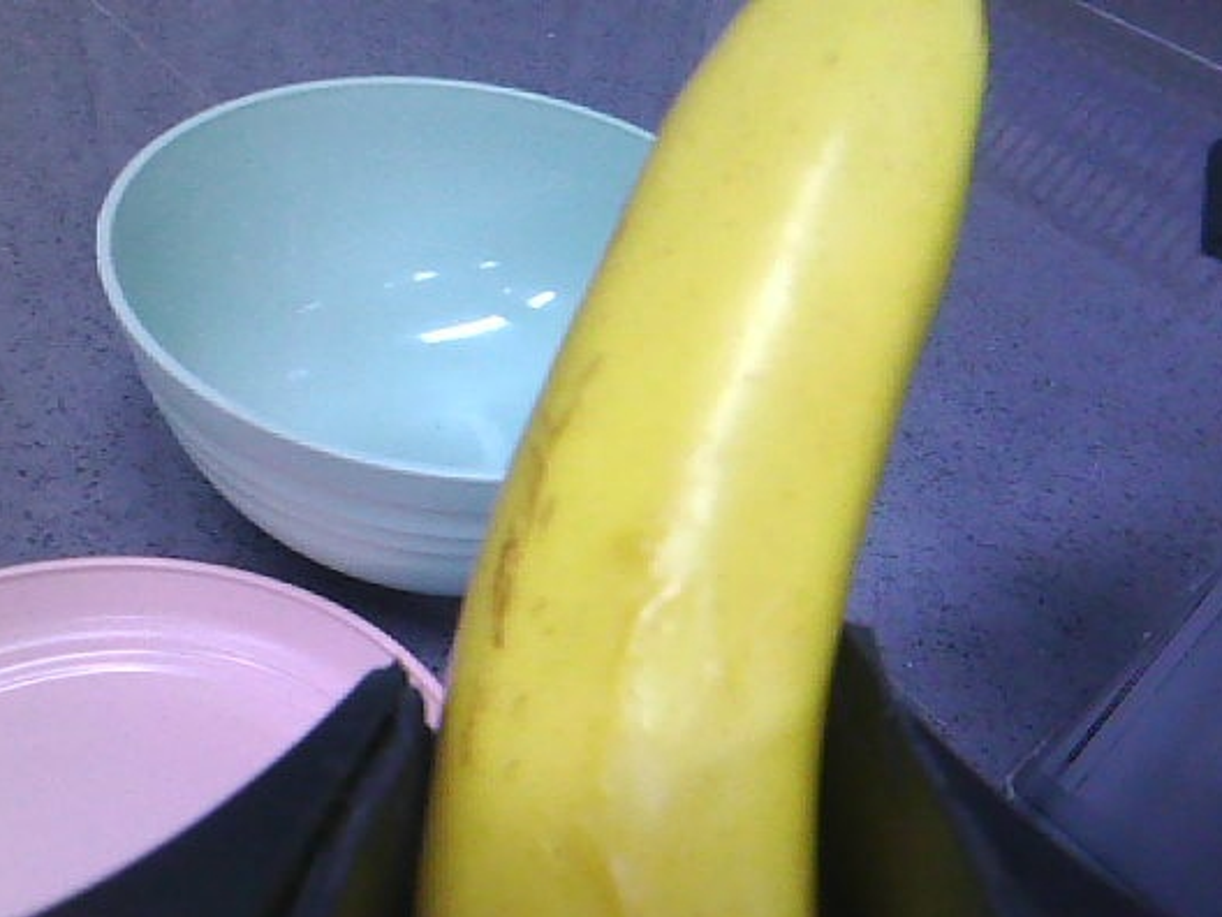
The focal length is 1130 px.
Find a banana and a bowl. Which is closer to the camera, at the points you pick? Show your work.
Banana: at (614, 904), depth ~ 9.5 cm
Bowl: at (348, 265), depth ~ 40.9 cm
Comparison: 9.5 < 40.9
Closer to the camera: banana
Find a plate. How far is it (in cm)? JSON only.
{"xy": [91, 700], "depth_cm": 30.2}
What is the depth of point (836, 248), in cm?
11.4
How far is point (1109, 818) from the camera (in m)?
0.343
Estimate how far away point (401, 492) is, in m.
0.265
